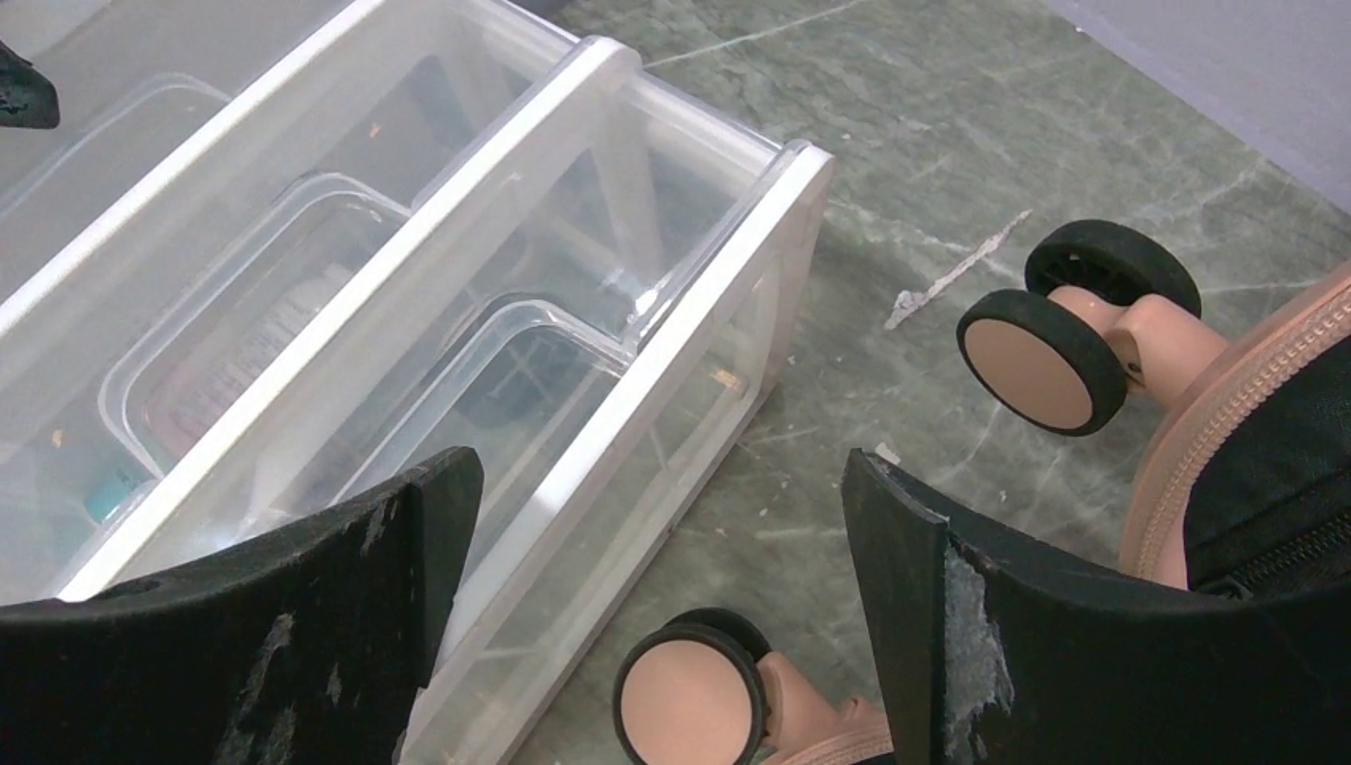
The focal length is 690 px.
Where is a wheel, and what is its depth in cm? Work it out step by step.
Position in the image: (1044, 362)
Opposite edges: (981, 300), (1105, 424)
Apparent span = √((1105 - 981)² + (424 - 300)²) = 175 px
Actual span ≈ 5.2 cm
Depth = focal length × actual span / apparent span = 690 × 5.2 / 175 = 20.5 cm
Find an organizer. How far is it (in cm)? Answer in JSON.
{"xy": [462, 246], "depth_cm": 18.3}
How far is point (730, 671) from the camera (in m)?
0.24
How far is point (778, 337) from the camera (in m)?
0.28
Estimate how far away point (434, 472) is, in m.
0.12
